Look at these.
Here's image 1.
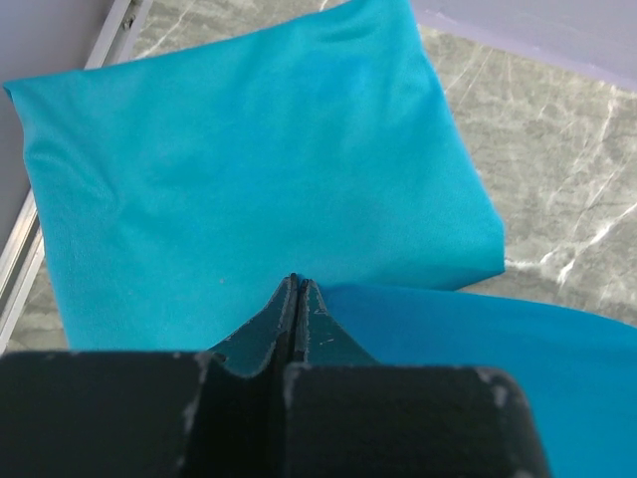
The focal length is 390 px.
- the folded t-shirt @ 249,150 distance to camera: 9.1 in
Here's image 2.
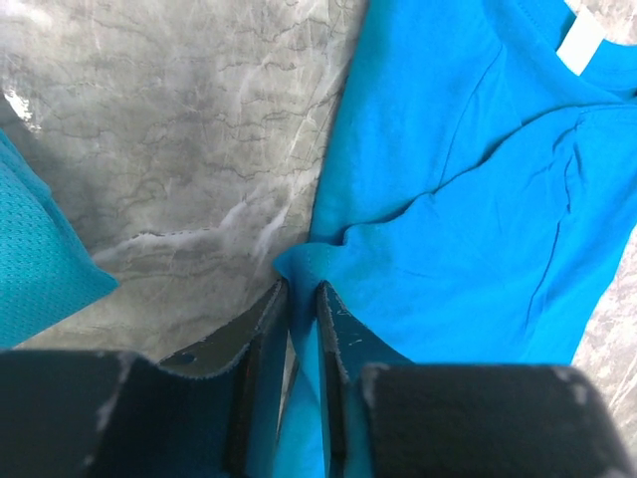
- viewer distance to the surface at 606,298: 11.6 in
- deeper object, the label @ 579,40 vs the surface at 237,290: the label @ 579,40
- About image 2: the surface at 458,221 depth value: 7.1 in
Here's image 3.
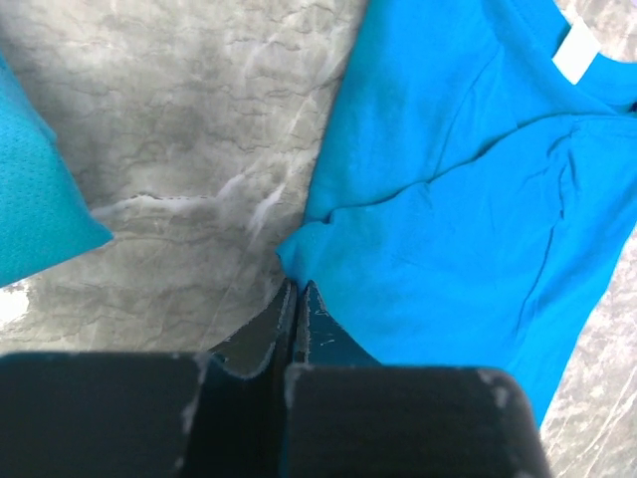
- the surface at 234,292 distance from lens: 5.9 in
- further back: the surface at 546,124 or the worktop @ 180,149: the surface at 546,124
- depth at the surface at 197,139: 5.1 in
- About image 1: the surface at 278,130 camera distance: 9.2 in
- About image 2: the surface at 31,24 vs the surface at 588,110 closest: the surface at 31,24
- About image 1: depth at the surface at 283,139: 9.1 in
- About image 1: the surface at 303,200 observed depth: 8.7 in
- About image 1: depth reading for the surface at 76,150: 8.6 in
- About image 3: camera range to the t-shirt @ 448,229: 7.3 in
